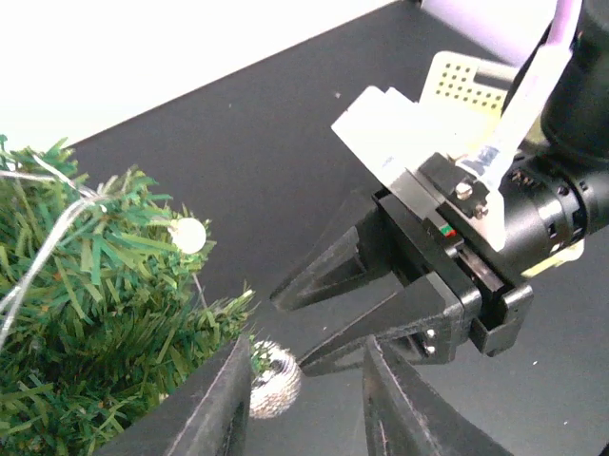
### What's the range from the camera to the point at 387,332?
0.159 meters.

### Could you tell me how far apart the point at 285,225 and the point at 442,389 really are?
0.265 meters.

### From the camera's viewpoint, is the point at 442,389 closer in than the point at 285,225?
Yes.

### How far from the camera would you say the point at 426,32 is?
0.719 meters.

